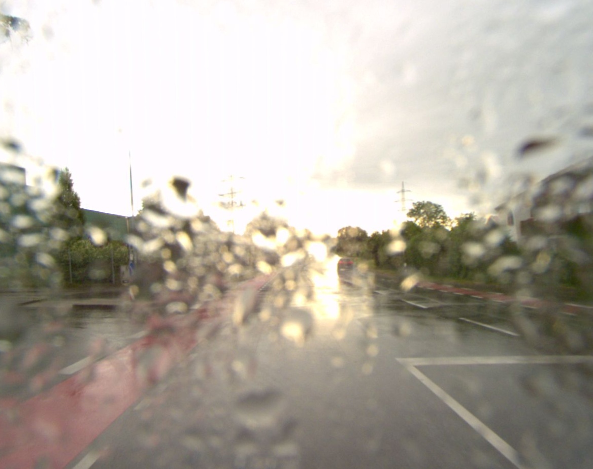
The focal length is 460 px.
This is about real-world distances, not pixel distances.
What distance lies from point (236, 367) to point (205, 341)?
243 cm

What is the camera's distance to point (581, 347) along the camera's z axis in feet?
74.4

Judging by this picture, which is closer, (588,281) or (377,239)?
(588,281)

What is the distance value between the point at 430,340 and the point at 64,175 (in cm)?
2712

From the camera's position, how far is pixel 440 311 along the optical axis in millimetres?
34558

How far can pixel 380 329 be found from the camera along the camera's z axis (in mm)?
10894

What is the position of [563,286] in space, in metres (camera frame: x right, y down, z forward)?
(12.67, 2.59, 23.34)

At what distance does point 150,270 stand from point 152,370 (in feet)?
80.4

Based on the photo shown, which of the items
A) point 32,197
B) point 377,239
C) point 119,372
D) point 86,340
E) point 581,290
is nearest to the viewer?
point 119,372

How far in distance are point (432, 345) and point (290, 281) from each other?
26.5 metres

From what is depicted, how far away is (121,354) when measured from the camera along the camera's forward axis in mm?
8086

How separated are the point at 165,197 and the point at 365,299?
24.1 m

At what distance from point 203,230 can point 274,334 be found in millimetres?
38012

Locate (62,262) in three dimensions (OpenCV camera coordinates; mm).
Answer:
(-13921, 1676, 26030)

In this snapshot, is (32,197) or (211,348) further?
(32,197)

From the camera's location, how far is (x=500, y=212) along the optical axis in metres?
44.7

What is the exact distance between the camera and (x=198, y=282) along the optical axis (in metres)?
34.8

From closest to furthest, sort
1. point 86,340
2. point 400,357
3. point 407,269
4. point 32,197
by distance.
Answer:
1. point 400,357
2. point 86,340
3. point 32,197
4. point 407,269

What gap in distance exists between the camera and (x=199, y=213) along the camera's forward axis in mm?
46188

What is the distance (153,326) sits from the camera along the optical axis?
38.8ft

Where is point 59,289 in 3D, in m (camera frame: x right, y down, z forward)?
(-13.34, 3.07, 24.57)

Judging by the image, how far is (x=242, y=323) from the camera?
11882 millimetres
